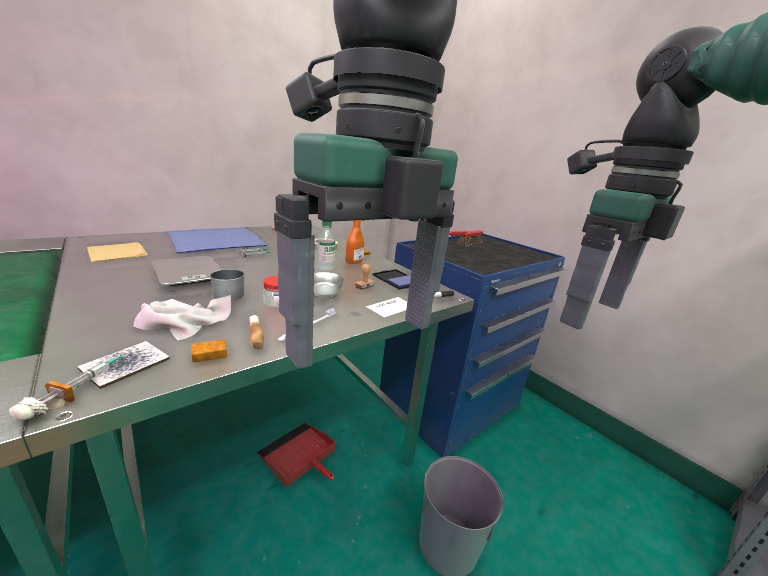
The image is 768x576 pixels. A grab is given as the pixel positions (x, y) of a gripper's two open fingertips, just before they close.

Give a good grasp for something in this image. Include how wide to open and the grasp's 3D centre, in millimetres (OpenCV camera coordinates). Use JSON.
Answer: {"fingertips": [[184, 357], [235, 351]], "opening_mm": 89, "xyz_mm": [-340, 130, 649]}

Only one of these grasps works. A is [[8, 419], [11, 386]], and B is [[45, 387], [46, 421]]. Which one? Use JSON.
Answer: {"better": "B", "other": "finger_hits_object"}

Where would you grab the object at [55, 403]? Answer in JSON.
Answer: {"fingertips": [[40, 389], [47, 420]]}

